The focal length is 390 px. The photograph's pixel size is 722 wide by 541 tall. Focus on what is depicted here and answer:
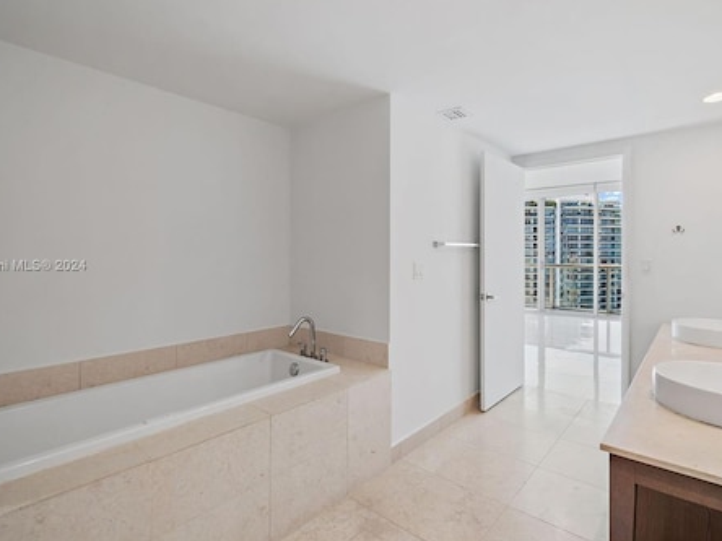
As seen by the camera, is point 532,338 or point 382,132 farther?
point 532,338

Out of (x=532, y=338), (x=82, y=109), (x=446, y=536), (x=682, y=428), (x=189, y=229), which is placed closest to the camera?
(x=682, y=428)

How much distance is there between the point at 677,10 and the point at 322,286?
2322 millimetres

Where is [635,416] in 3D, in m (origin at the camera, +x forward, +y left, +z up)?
(1.19, -0.91, -0.48)

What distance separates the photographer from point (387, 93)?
2304mm

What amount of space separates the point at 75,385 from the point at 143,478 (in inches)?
37.7

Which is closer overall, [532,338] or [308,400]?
[308,400]

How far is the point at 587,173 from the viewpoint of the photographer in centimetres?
489

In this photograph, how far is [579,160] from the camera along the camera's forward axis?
3269 millimetres

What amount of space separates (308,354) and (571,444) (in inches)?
73.4

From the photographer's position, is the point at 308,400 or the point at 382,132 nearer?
the point at 308,400

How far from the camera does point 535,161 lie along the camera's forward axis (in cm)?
357

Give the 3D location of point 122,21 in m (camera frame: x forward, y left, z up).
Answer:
(1.70, 0.97, 1.03)

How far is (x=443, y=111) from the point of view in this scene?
2.57 metres

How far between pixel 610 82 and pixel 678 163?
1.31 metres

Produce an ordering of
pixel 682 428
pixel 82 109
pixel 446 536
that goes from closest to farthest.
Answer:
1. pixel 682 428
2. pixel 446 536
3. pixel 82 109

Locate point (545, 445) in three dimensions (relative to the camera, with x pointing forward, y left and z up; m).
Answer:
(2.46, -1.24, -1.16)

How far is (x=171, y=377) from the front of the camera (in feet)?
7.76

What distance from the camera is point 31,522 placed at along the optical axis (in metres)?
1.24

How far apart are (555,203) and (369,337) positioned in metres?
4.70

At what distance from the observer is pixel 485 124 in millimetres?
2793

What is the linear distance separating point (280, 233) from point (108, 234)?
1067 millimetres

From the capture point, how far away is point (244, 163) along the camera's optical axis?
2774mm
